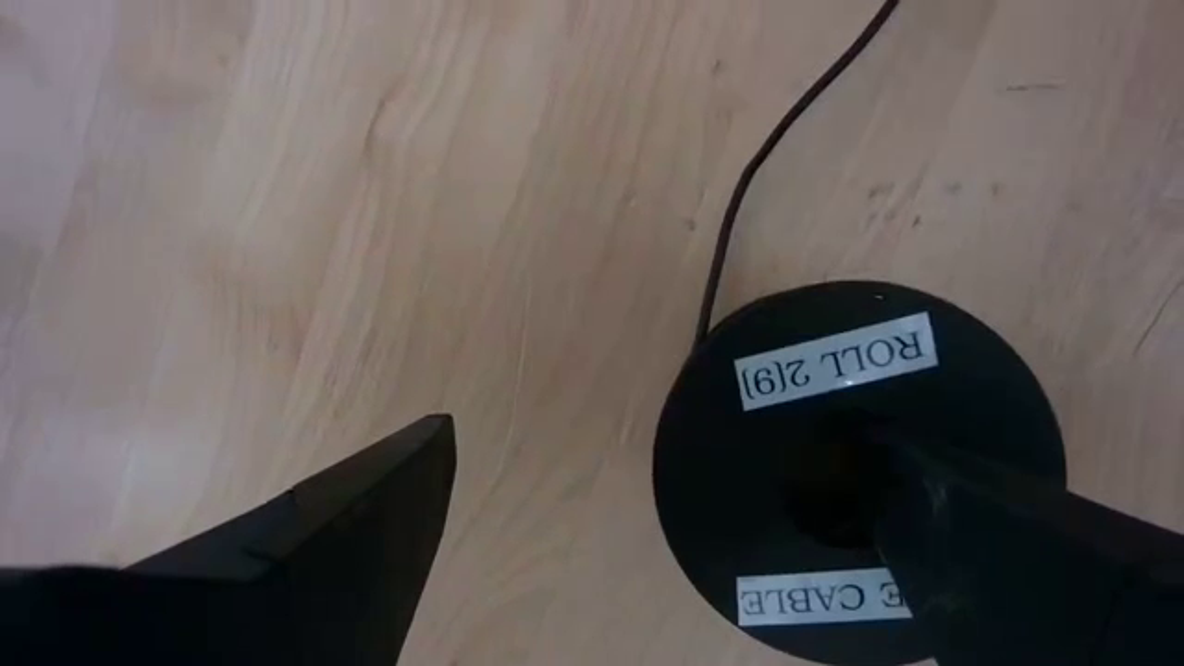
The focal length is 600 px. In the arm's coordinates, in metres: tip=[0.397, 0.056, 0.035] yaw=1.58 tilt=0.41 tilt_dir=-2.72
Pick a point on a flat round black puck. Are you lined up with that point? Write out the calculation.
Flat round black puck: at (861, 470)
Where the gripper would land: (653, 439)
Offset right in the image ≈ 0.036 m
Offset up in the image ≈ -0.004 m
Image right, in the arm's axes = (cos(yaw), sin(yaw)) = (cos(1.58), sin(1.58)) = (-0.009, 1.000)
Image up, in the arm's axes = (-sin(yaw), cos(yaw)) = (-1.000, -0.009)
Move = offset right × image right + offset up × image up = 0.036 × (-0.009, 1.000) + (-0.004) × (-1.000, -0.009) = (0.004, 0.036) m
Target = tip + move = (0.397, 0.056) + (0.004, 0.036) = (0.401, 0.092) m
Distance to move = √(0.004² + 0.036²) = 0.036 m
Lined up (within 0.02 m)? 0.036 ≥ 0.02, so no
